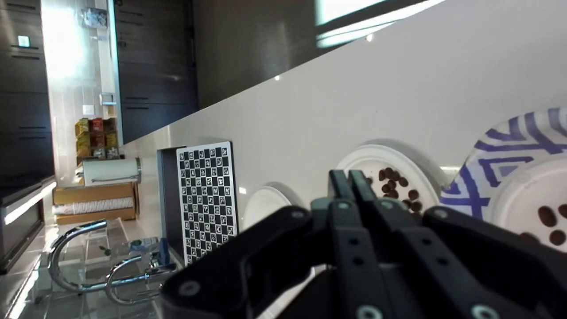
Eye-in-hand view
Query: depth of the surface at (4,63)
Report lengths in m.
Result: 3.063 m
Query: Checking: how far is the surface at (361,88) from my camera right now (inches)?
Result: 13.2 in
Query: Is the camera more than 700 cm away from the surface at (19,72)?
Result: no
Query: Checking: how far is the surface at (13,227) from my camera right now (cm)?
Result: 167.3 cm
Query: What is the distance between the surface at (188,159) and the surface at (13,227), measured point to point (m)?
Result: 1.500 m
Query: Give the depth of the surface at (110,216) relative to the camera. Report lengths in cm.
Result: 205.8 cm
